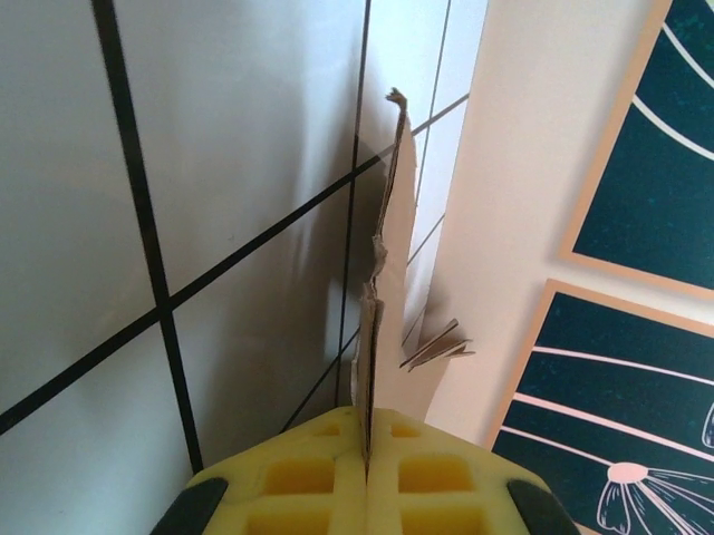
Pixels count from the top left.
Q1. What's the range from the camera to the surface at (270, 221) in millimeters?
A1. About 130 millimeters

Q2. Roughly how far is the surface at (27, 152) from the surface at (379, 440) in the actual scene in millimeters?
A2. About 71 millimeters

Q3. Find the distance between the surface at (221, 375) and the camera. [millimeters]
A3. About 131 millimeters

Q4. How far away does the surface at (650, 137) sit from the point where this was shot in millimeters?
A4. About 325 millimeters

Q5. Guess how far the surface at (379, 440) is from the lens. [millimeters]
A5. About 76 millimeters

